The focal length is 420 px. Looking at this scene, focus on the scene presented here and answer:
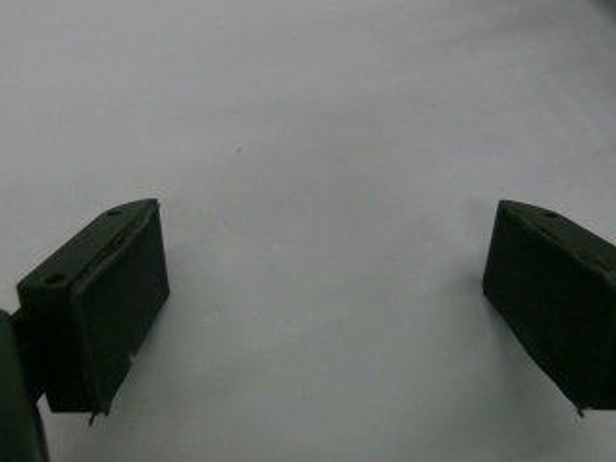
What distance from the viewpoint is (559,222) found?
93mm

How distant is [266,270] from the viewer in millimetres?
138

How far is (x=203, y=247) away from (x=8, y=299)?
0.199ft

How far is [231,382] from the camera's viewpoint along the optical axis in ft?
0.406

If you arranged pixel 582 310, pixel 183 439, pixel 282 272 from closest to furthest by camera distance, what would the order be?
1. pixel 582 310
2. pixel 183 439
3. pixel 282 272

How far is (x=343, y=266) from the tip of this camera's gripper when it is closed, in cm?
2.8

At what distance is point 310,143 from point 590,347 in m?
0.109

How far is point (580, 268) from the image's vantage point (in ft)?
0.261

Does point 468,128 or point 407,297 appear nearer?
point 407,297

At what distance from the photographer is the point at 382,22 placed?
0.605 feet

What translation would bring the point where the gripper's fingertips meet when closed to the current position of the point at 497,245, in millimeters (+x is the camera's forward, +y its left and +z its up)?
(-6, -40, 3)

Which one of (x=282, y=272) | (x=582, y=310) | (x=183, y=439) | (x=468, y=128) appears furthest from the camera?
(x=468, y=128)

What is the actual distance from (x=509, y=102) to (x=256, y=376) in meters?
0.143

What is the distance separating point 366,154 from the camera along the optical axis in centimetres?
15.7

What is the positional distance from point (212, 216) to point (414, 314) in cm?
7.5

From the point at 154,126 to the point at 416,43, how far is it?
11.5 cm

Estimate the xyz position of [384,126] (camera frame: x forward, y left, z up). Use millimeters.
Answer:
(162, -29, 41)

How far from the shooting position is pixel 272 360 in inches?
4.99

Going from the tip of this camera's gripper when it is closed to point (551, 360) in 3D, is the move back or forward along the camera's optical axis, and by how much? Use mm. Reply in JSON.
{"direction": "back", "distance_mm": 25}

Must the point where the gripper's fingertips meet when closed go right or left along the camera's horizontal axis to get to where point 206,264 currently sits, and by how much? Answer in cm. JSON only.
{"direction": "left", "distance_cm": 4.1}

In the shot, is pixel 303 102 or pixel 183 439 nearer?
pixel 183 439

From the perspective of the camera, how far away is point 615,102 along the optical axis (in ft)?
0.567

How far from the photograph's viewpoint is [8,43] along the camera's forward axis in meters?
0.169

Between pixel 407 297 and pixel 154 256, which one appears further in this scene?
pixel 407 297

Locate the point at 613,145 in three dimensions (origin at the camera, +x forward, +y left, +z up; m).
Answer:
(0.164, -0.119, 0.034)

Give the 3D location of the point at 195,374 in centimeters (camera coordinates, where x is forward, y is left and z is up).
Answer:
(12.4, 3.4, -4.3)

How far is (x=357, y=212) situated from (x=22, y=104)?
13.5 centimetres
